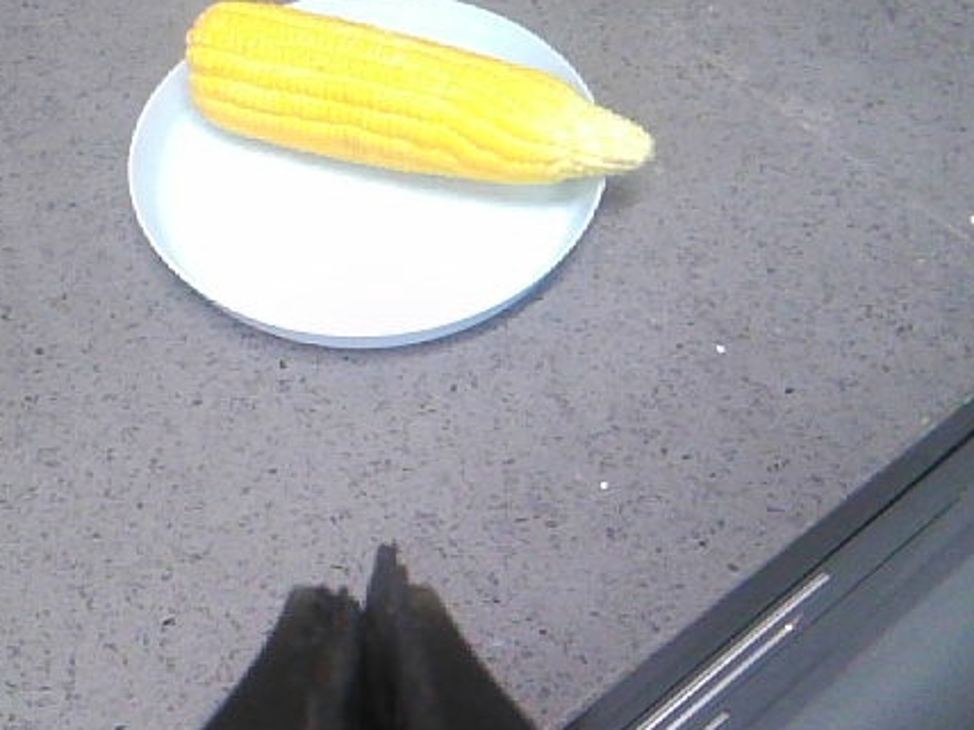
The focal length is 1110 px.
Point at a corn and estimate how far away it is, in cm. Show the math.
Location: (283, 76)
Edge pixels: (188, 54), (647, 159)
Apparent span = sqrt((647 - 188)^2 + (159 - 54)^2) = 471 px
Real span ≈ 17.6 cm
Depth = focal length * real span / apparent span = 1110 * 17.6 / 471 = 41.5 cm
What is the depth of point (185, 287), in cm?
41.7
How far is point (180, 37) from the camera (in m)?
0.497
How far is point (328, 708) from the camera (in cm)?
9.4
